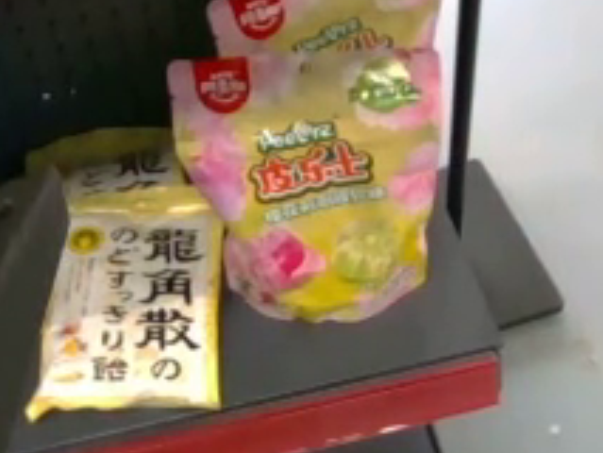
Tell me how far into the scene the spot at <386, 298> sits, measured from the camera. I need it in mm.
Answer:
688
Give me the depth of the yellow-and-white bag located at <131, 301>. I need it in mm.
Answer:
684
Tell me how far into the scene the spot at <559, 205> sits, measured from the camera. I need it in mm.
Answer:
1348
